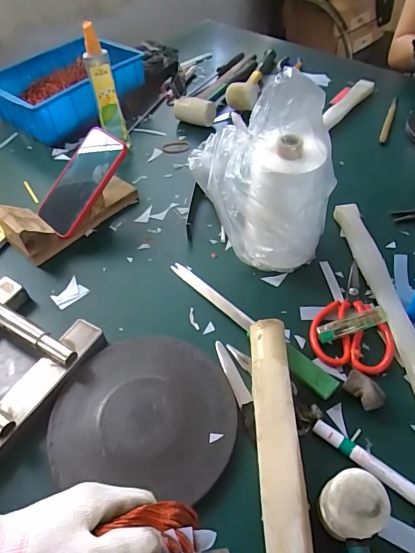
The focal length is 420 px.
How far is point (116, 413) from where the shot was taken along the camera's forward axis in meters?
0.443

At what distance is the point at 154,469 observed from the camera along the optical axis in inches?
16.11

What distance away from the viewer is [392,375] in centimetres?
47.1

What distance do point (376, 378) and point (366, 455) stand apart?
0.096m

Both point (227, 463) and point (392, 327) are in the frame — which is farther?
point (392, 327)

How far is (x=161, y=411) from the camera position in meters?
0.440

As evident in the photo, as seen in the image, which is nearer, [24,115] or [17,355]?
[17,355]

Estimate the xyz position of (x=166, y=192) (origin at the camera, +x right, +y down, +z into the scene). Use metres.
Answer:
(-0.068, -0.141, 0.698)

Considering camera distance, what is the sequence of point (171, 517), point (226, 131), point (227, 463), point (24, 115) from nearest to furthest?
point (171, 517) < point (227, 463) < point (226, 131) < point (24, 115)

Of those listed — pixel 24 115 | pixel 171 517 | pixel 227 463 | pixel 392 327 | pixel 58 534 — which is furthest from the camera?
pixel 24 115

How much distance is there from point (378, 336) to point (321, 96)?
30.5cm

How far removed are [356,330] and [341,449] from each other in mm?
142

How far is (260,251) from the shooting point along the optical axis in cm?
55.4

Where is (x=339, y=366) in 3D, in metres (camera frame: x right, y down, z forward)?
(0.152, 0.103, 0.479)

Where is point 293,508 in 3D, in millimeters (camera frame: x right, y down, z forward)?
(72, 195, 350)

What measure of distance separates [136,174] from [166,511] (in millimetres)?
567

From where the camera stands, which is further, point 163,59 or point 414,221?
point 163,59

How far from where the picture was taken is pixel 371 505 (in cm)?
32.2

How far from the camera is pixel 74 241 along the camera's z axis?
0.630 meters

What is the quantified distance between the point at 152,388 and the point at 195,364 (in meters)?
0.056

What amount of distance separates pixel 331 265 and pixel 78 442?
0.385m

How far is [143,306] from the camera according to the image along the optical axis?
21.80 inches

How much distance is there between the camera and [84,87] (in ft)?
2.439
